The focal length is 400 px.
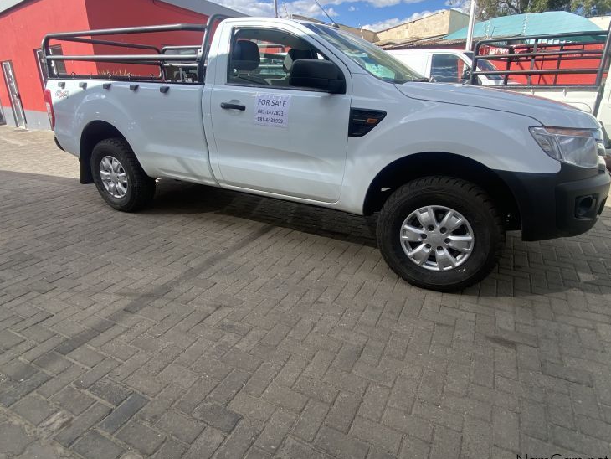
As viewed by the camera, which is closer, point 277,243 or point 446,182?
point 446,182

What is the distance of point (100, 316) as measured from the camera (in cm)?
274

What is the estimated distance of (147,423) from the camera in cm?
192

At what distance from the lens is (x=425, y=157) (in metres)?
2.82

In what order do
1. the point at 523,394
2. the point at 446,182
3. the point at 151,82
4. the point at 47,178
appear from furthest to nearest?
the point at 47,178
the point at 151,82
the point at 446,182
the point at 523,394

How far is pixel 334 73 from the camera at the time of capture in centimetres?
290

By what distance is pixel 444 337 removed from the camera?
252cm

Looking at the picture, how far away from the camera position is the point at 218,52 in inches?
142

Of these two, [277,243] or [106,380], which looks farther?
[277,243]

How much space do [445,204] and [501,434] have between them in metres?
1.47

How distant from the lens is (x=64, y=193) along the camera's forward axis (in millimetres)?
5687

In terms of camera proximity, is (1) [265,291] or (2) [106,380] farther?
(1) [265,291]

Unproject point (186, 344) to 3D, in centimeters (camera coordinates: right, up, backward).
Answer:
(-72, -70, -245)

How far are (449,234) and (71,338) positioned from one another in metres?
2.58

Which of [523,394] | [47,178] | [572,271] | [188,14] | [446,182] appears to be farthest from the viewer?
[188,14]

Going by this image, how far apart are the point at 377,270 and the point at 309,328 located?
1.02 metres

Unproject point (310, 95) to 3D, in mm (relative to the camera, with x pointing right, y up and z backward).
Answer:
(45, 1064, -3152)

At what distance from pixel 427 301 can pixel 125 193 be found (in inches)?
138

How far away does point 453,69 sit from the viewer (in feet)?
28.7

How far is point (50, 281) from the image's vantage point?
10.5 ft

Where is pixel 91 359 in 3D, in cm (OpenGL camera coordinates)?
(-122, -74, -234)

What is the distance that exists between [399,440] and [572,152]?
2.06 meters

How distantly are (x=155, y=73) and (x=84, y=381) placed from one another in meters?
9.38
